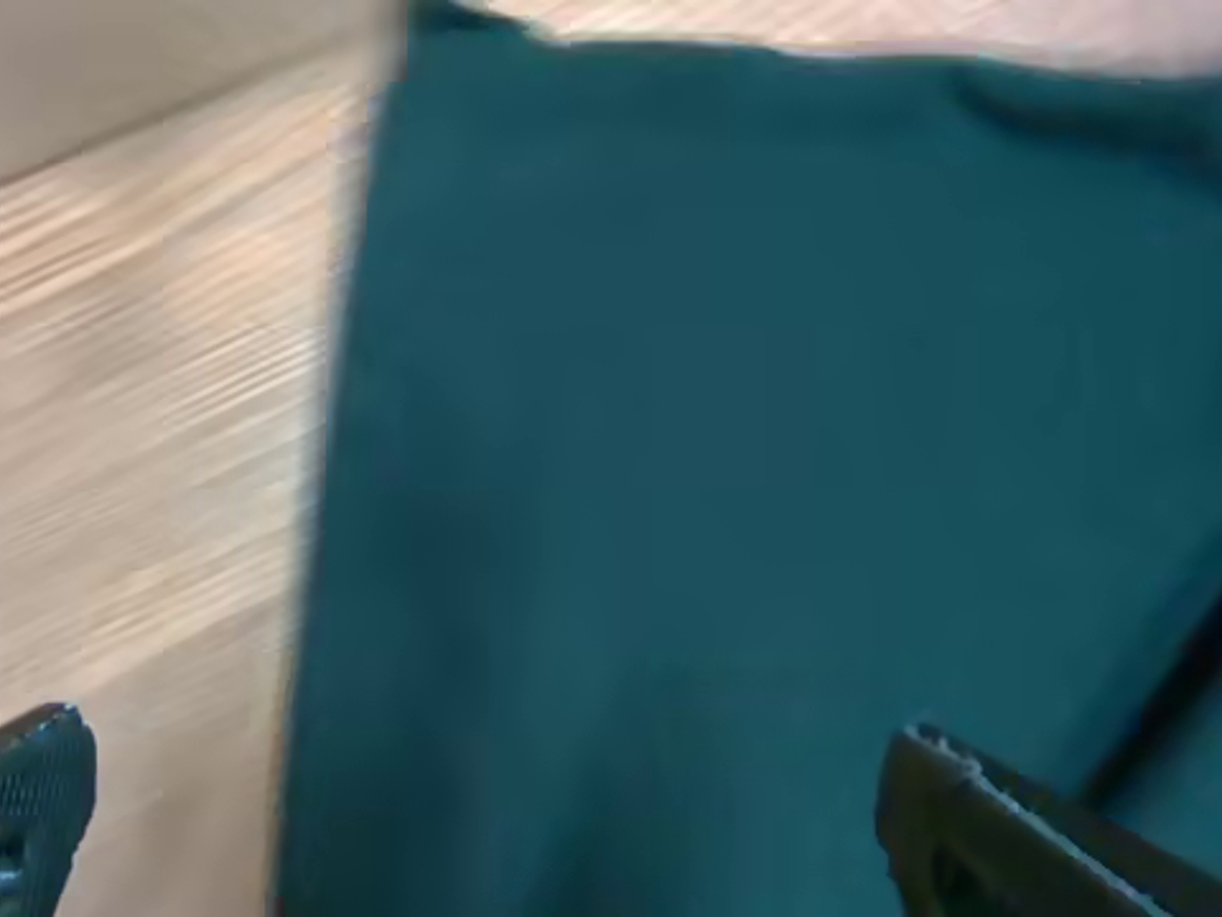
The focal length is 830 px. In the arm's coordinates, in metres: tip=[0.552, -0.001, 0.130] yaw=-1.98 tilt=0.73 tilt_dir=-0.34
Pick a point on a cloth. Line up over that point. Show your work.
Cloth: pixel (813, 462)
Spot straight below the gripper: (520, 716)
Gap right in the image ≈ 0.084 m
Gap up in the image ≈ 0.070 m
Image right, in the arm's axes = (cos(yaw), sin(yaw)) = (cos(-1.98), sin(-1.98)) = (-0.398, -0.917)
Image up, in the arm's axes = (-sin(yaw), cos(yaw)) = (0.917, -0.398)
Move = gap right · image right + gap up · image up = 0.084 · (-0.398, -0.917) + 0.070 · (0.917, -0.398) = (0.031, -0.105) m
Target = tip + move = (0.552, -0.001) + (0.031, -0.105) = (0.583, -0.106) m
Length of the move = √(0.031² + (-0.105)²) = 0.109 m
Lined up to begin with (within 0.02 m)? 0.109 ≥ 0.02, so no
